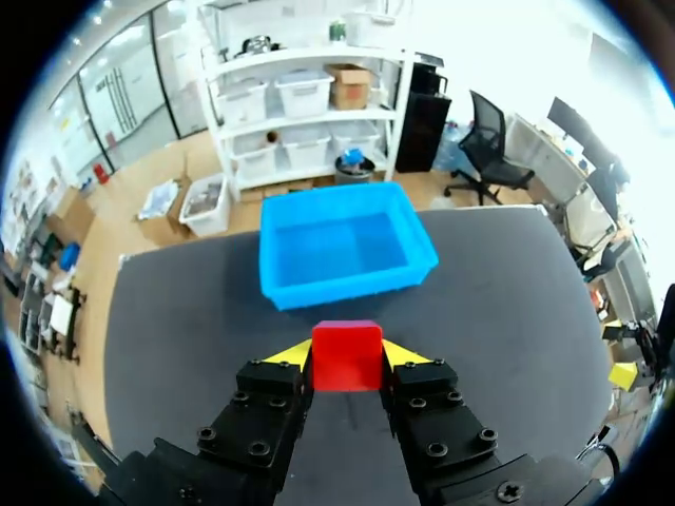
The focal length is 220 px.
<question>Would you say the spot at (284, 176) sits under 900 millimetres away from the camera?
(1) No (2) Yes</question>
<answer>(1) No</answer>
<question>From the spot at (469, 236), how far is the spot at (284, 176)?
(1) 268 millimetres (2) 582 millimetres (3) 1263 millimetres (4) 123 millimetres</question>
<answer>(3) 1263 millimetres</answer>
<question>i need the depth for the spot at (410, 186)
(1) 1067 millimetres (2) 2417 millimetres (3) 1606 millimetres</question>
<answer>(3) 1606 millimetres</answer>
<question>The spot at (189, 128) — depth?
(1) 2109 millimetres (2) 990 millimetres</question>
<answer>(1) 2109 millimetres</answer>
